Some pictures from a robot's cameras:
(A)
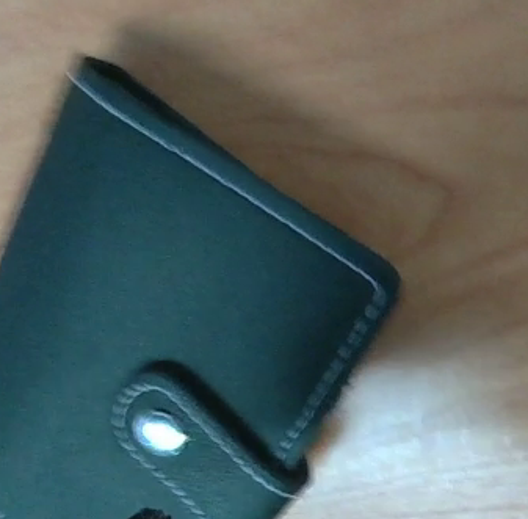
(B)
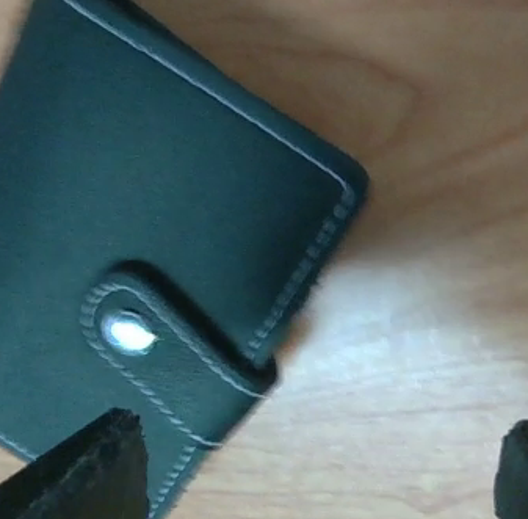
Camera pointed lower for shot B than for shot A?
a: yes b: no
a

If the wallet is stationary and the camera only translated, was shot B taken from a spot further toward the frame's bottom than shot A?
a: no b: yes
b

